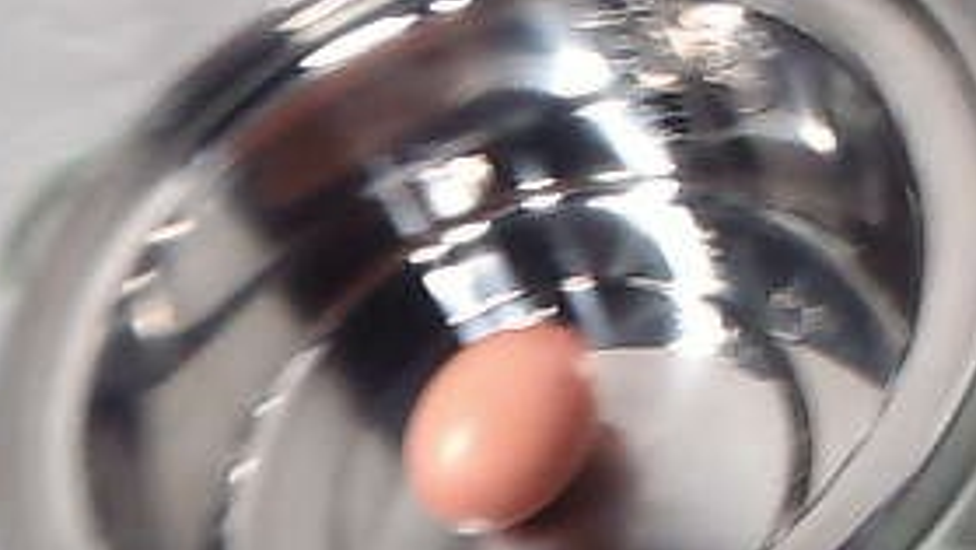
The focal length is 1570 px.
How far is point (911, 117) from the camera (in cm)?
32.9
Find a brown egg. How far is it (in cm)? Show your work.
Location: (498, 443)
Endpoints: (405, 445), (595, 414)
Size in pixels = sqrt((595 - 405)^2 + (445 - 414)^2) = 193 px
Real size ≈ 4.8 cm
Depth = focal length * real size / size in pixels = 1570 * 4.8 / 193 = 39.0 cm
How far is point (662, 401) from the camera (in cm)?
44.3
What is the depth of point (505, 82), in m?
0.42
